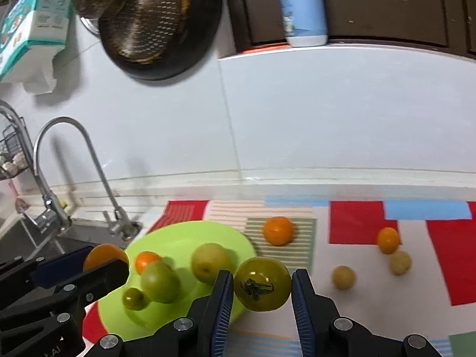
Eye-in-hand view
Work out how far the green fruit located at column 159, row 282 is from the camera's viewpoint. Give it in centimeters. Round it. 26
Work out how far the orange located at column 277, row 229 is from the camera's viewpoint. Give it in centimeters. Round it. 33
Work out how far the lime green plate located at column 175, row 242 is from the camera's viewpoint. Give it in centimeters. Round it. 36
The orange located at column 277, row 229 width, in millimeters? 42
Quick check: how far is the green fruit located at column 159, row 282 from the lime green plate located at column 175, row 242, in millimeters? 110
